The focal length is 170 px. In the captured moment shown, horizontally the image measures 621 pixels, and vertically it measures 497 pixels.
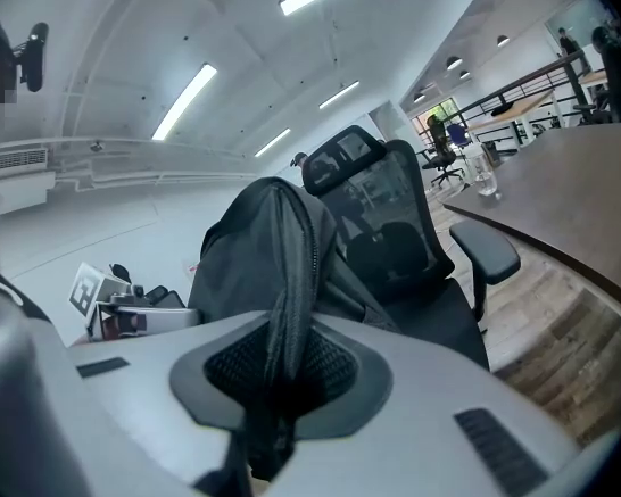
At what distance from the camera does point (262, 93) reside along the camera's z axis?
2.94 meters

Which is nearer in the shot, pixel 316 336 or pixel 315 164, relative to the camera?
pixel 316 336

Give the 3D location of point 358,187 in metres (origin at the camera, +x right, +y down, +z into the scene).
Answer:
(0.202, -0.249, 0.674)

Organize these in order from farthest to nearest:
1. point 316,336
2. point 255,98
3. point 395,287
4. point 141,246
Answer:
point 255,98, point 141,246, point 395,287, point 316,336

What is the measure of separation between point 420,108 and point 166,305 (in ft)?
24.88

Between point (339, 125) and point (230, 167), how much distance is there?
11.515 feet

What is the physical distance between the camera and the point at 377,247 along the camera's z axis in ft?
2.33

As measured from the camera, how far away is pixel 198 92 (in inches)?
50.28

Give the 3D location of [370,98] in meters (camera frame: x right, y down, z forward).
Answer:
(1.893, -4.348, 3.918)

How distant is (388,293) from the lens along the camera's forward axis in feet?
2.45

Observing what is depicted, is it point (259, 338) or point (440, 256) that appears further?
point (440, 256)

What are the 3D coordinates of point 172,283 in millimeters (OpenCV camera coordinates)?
(-2167, 615, 2236)

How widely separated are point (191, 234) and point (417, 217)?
11.509 ft

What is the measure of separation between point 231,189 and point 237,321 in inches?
201.08

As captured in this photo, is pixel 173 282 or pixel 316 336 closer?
pixel 316 336

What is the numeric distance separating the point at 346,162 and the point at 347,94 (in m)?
5.50

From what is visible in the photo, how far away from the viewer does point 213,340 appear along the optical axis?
0.06m

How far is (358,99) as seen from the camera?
13.205ft

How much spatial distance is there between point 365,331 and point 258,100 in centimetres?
478.5

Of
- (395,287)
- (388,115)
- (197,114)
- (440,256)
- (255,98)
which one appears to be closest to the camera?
(440,256)

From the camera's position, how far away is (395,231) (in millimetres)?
658

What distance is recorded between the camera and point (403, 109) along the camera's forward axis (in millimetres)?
3936

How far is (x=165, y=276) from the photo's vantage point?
7.126 ft
